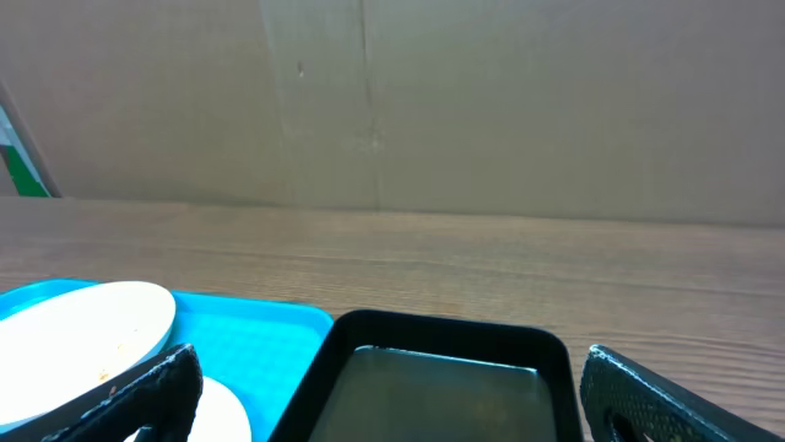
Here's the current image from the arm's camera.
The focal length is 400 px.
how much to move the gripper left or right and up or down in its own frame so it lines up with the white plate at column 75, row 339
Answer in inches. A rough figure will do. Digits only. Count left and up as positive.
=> (12, -8)
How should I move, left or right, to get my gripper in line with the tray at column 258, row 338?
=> left
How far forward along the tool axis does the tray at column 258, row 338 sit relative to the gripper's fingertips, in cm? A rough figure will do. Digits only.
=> 23
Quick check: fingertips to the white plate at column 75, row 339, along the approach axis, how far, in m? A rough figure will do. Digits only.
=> 0.23
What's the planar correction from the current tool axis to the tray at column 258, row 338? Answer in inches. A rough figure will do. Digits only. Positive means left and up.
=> (5, -8)
